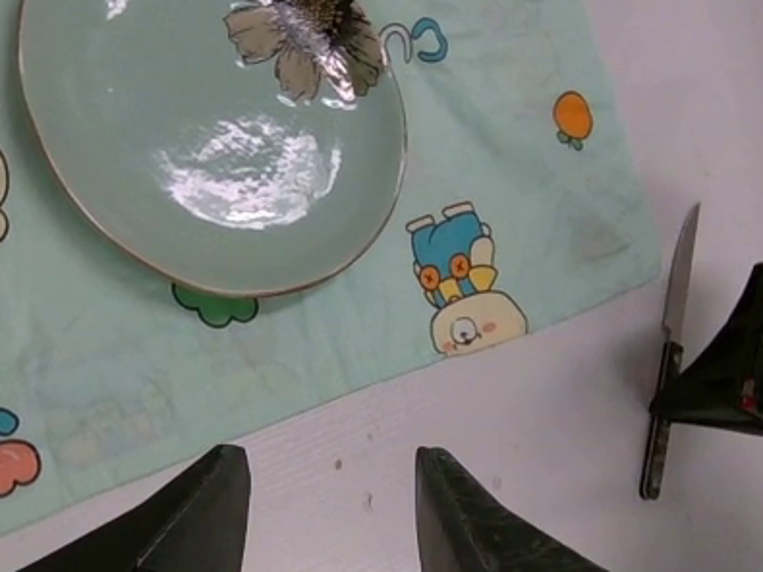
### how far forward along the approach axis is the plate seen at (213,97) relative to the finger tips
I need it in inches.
11 inches.

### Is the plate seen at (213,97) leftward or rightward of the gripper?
Left.

